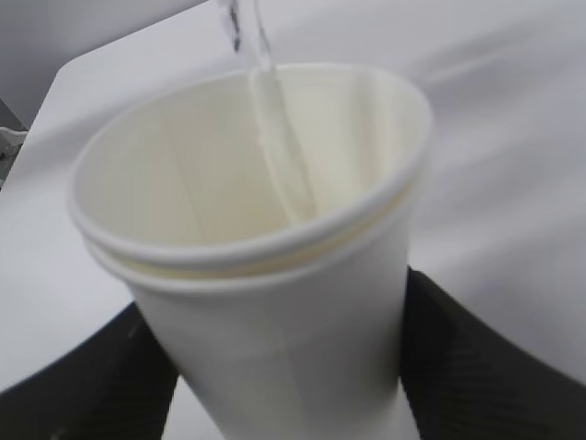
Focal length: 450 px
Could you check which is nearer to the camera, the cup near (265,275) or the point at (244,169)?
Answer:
the cup near (265,275)
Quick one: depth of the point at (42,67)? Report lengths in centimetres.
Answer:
roughly 61.7cm
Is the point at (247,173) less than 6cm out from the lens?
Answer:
no
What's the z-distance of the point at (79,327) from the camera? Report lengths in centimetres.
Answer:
roughly 25.5cm
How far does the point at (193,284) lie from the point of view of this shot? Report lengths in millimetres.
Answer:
roughly 69mm
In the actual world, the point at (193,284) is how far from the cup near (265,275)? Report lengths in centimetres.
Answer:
roughly 1.1cm
